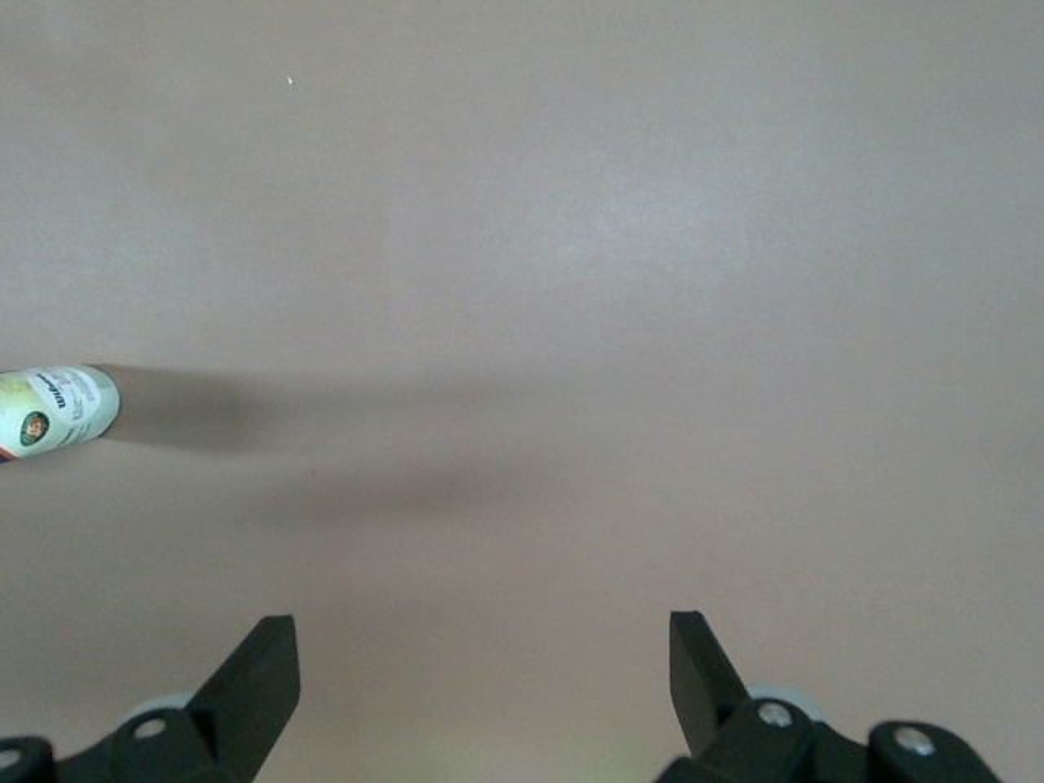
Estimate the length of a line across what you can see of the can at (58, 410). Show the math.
Real span ≈ 7.0 cm
Opposite edges: (54, 367), (62, 446)
Span in the image = √((62 - 54)² + (446 - 367)²) = 79 px
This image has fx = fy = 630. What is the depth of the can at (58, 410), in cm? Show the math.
Distance = focal length · real span / span in the image = 630 · 7.0 / 79 = 55.8 cm
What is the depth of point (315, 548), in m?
0.633
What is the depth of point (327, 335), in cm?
59.8
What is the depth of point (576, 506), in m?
0.622
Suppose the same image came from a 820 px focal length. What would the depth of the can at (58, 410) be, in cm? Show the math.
Distance = focal length · real span / span in the image = 820 · 7.0 / 79 = 72.7 cm
